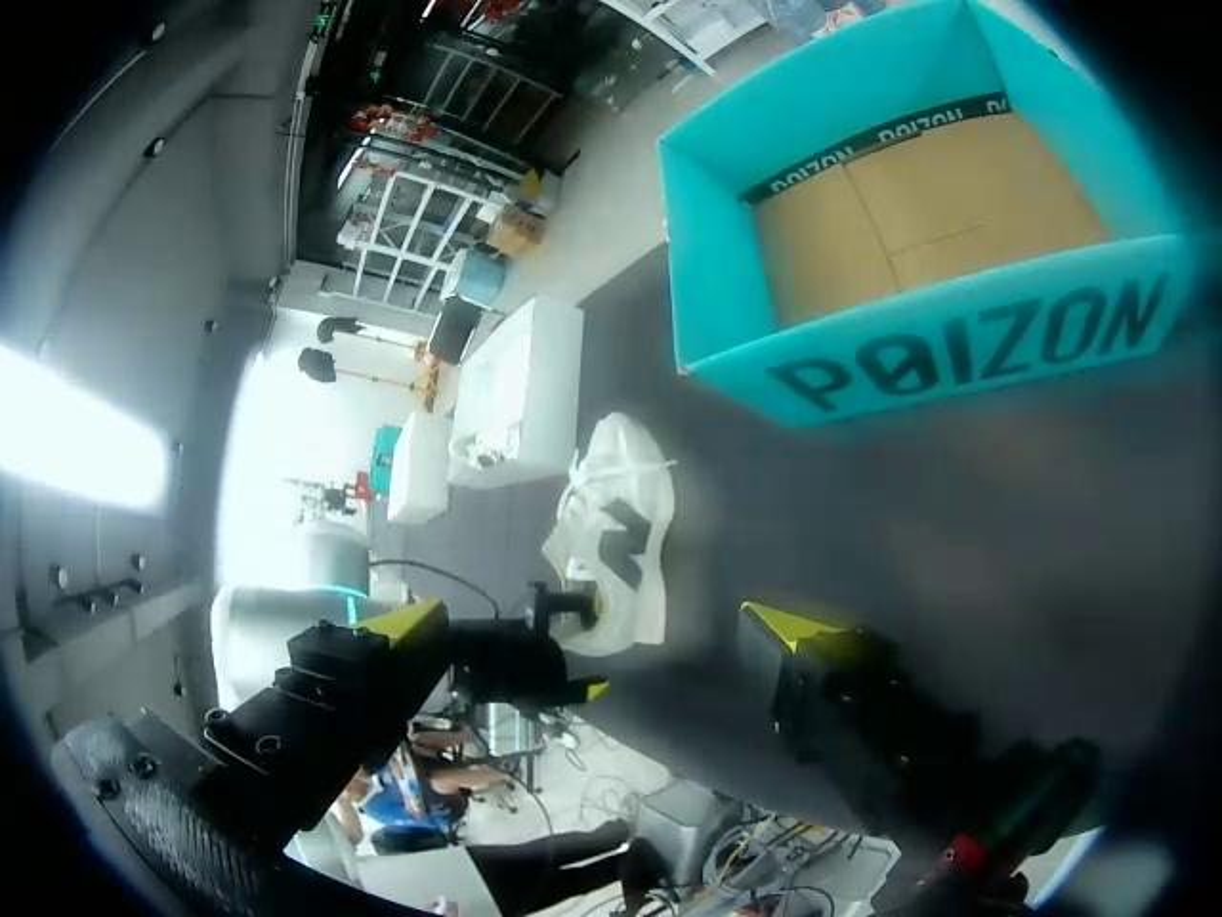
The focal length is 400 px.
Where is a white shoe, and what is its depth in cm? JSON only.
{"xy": [615, 522], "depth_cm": 42.3}
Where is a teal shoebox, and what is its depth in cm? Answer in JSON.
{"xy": [915, 369], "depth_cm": 19.5}
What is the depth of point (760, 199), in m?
0.376
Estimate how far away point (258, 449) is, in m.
3.250
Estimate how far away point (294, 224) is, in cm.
310.3
